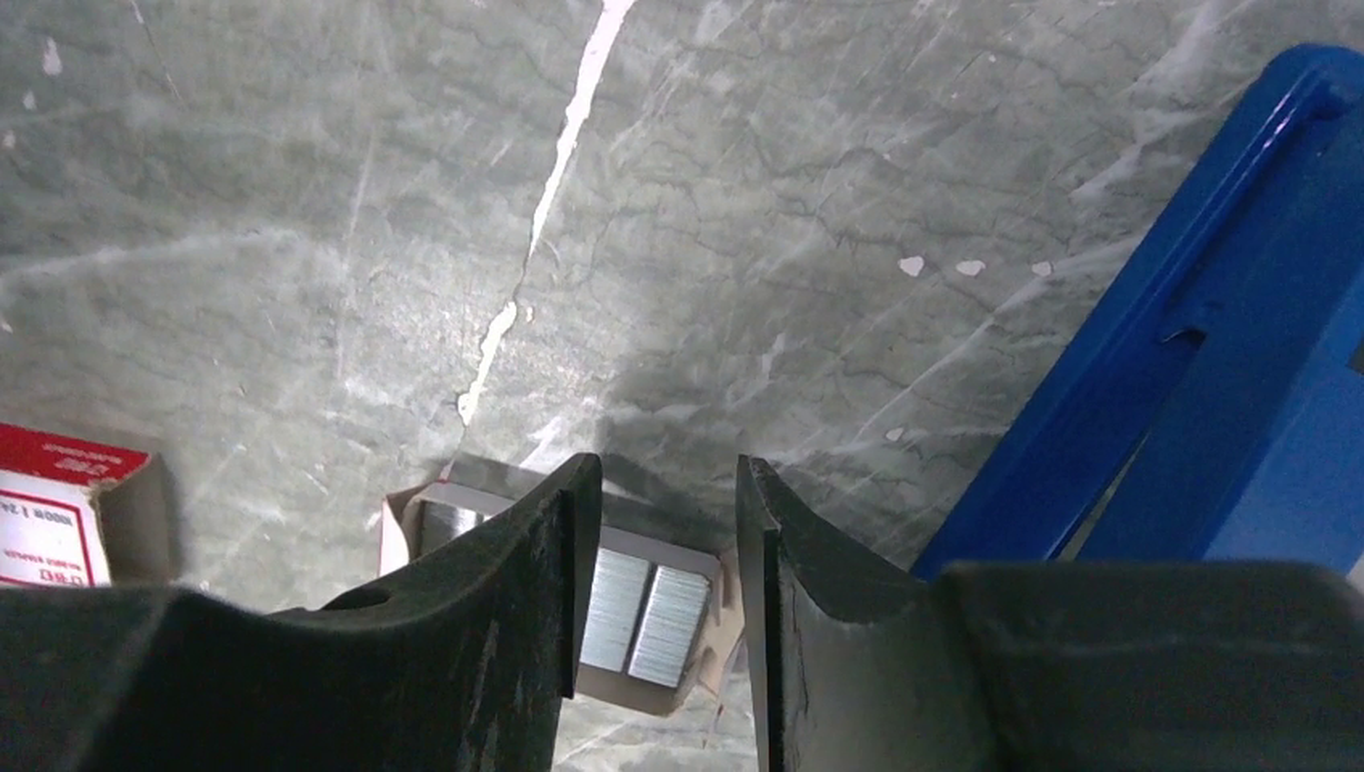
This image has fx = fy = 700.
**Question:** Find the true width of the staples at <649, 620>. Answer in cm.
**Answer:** I'd estimate 1.3 centimetres.

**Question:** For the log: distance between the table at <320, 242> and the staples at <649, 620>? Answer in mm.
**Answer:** approx 110 millimetres

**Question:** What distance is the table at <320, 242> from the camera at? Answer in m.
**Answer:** That's 0.144 metres.

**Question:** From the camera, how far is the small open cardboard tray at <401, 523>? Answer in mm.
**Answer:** Roughly 154 millimetres.

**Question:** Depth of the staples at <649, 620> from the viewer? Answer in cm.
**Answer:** It's about 16.3 centimetres away.

